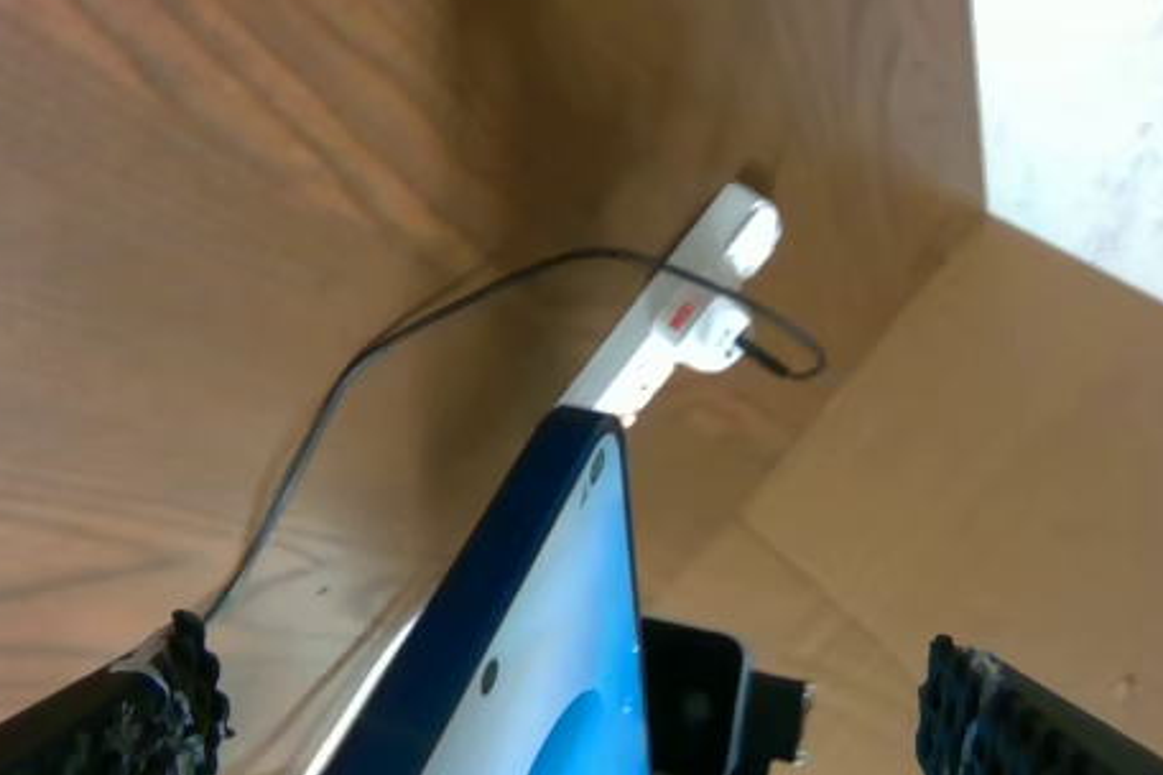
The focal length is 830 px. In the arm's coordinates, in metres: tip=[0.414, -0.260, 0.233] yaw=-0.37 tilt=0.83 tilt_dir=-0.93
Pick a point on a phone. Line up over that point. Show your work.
Phone: pixel (496, 755)
Spot straight below the gripper: (557, 678)
Error right in the picture ≈ -0.012 m
Error up in the picture ≈ 0.007 m (measured parallel to the ground, though from here the point appears below the landing spot)
Picture right, in the arm's axes = (cos(yaw), sin(yaw)) = (cos(-0.37), sin(-0.37)) = (0.932, -0.362)
Picture up, in the arm's axes = (-sin(yaw), cos(yaw)) = (0.362, 0.932)
Move = error right × picture right + error up × picture up = -0.012 × (0.932, -0.362) + 0.007 × (0.362, 0.932) = (-0.009, 0.011) m
Target = tip + move = (0.414, -0.260) + (-0.009, 0.011) = (0.405, -0.249) m
Length of the move = √((-0.009)² + 0.011²) = 0.014 m
Lined up already (within 0.02 m)? 0.014 < 0.02, so yes
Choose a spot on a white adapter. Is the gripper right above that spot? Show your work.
White adapter: pixel (682, 325)
Spot straight below the gripper: (557, 678)
Error right in the picture ≈ 0.253 m
Error up in the picture ≈ -0.240 m (measured parallel to the ground, though from here the point appears above the landing spot)
Picture right, in the arm's axes = (cos(yaw), sin(yaw)) = (cos(-0.37), sin(-0.37)) = (0.932, -0.362)
Picture up, in the arm's axes = (-sin(yaw), cos(yaw)) = (0.362, 0.932)
Move = error right × picture right + error up × picture up = 0.253 × (0.932, -0.362) + (-0.240) × (0.362, 0.932) = (0.149, -0.315) m
Target = tip + move = (0.414, -0.260) + (0.149, -0.315) = (0.563, -0.575) m
Length of the move = √(0.149² + (-0.315)²) = 0.348 m
Lined up (within 0.02 m)? 0.348 ≥ 0.02, so no
